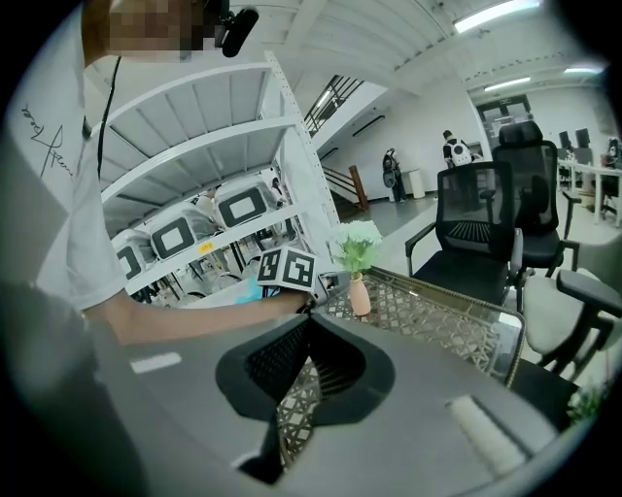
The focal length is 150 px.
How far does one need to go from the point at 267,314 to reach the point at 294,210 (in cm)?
48.8

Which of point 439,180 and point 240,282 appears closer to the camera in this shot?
point 439,180

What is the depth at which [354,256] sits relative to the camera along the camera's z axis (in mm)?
379

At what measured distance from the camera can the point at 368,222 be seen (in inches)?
14.67

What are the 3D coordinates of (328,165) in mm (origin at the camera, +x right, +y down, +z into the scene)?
(608, -2977, 5175)

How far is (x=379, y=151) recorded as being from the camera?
342.9 cm

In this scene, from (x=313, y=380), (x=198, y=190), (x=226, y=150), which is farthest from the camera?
(x=198, y=190)

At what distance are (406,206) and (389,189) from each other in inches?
35.87

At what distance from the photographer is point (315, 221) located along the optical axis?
1145 mm

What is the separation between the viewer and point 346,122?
3.00 metres

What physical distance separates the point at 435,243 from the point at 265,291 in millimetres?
2002

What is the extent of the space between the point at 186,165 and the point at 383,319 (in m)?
1.06

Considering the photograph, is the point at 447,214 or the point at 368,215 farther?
the point at 368,215

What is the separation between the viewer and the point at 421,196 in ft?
9.73

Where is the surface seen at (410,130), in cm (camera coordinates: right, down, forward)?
(229.3, -264.2, 252.9)

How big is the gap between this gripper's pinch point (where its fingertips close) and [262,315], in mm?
139

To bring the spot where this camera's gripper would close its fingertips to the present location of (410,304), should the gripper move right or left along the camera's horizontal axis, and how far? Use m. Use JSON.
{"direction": "right", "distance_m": 0.309}

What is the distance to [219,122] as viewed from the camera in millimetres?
805

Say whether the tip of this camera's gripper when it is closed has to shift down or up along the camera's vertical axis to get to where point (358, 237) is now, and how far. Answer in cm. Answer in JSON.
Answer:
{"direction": "up", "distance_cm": 6.9}

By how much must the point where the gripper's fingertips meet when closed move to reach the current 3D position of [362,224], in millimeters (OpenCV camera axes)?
(137, -103, 262)

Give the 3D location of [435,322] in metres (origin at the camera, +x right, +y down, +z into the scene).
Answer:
(0.324, 0.207, 0.290)

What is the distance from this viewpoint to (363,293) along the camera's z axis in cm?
40.1

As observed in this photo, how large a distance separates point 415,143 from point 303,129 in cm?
363.3

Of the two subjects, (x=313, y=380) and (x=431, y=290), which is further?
(x=431, y=290)

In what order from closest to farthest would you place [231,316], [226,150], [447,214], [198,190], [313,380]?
[231,316]
[313,380]
[226,150]
[447,214]
[198,190]

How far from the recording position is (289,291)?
0.774 ft

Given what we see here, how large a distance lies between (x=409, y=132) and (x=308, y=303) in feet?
13.95
